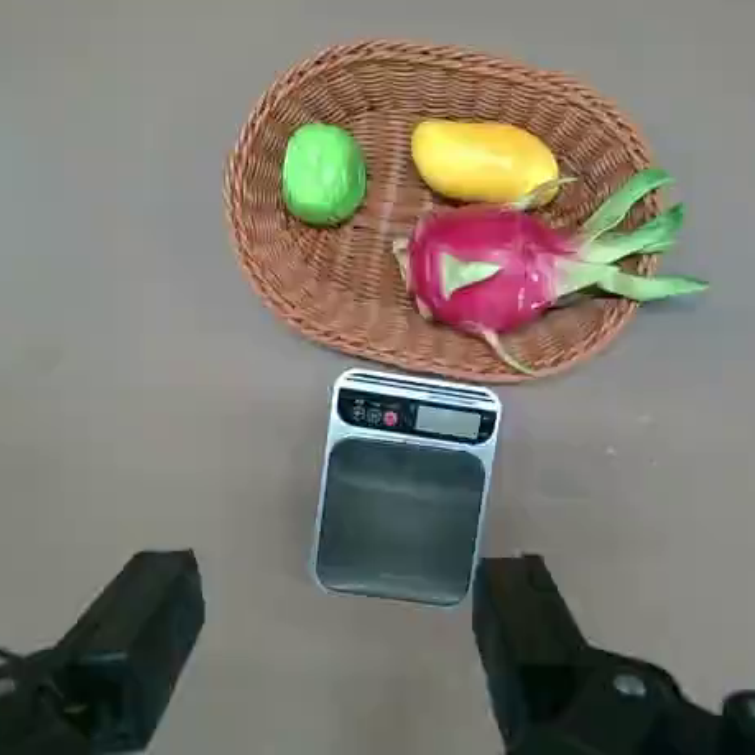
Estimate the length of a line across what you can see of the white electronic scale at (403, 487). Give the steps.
Physical size ~ 14.6 cm
Edges: (320, 477), (485, 498)
Apparent size = sqrt((485 - 320)**2 + (498 - 477)**2) = 166 px
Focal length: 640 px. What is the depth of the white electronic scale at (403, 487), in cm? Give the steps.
Distance from the camera = focal length * physical size / apparent size = 640 * 14.6 / 166 = 56.3 cm
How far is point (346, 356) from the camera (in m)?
0.576
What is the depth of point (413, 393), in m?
0.559
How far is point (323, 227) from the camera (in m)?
0.558
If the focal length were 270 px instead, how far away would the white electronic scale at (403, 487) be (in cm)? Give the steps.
Distance from the camera = focal length * physical size / apparent size = 270 * 14.6 / 166 = 23.7 cm
